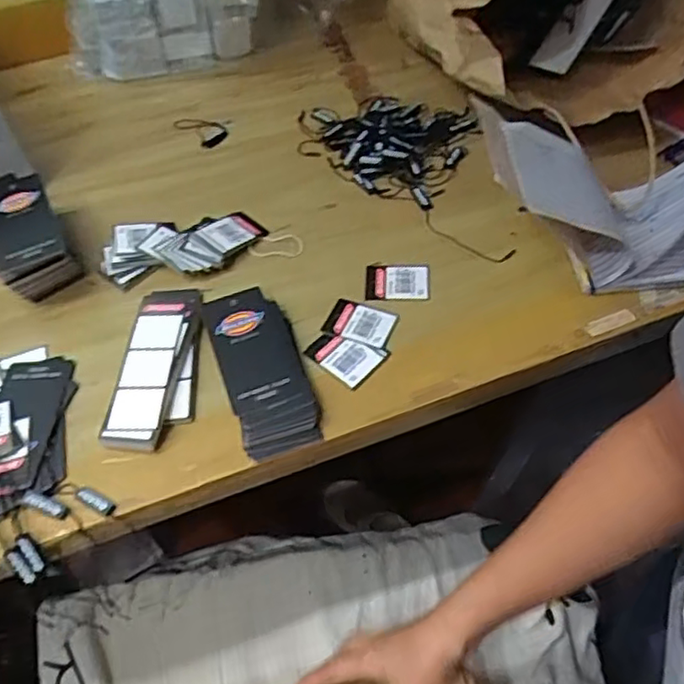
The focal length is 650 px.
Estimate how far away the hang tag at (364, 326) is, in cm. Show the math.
Edges: (329, 314), (392, 332)
Physical span ≈ 5.0 cm
Apparent span = sqrt((392 - 329)^2 + (332 - 314)^2) = 66 px
Distance = focal length * physical span / apparent span = 650 * 5.0 / 66 = 49.2 cm
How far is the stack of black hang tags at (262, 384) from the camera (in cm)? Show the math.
Edges: (238, 291), (291, 450)
Physical span ≈ 12.0 cm
Apparent span = sqrt((291 - 238)^2 + (450 - 291)^2) = 168 px
Distance = focal length * physical span / apparent span = 650 * 12.0 / 168 = 46.4 cm
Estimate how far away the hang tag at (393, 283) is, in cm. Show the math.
Edges: (365, 282), (429, 282)
Physical span ≈ 5.1 cm
Apparent span = 429 - 365 = 64 px
Distance = focal length * physical span / apparent span = 650 * 5.1 / 64 = 51.8 cm
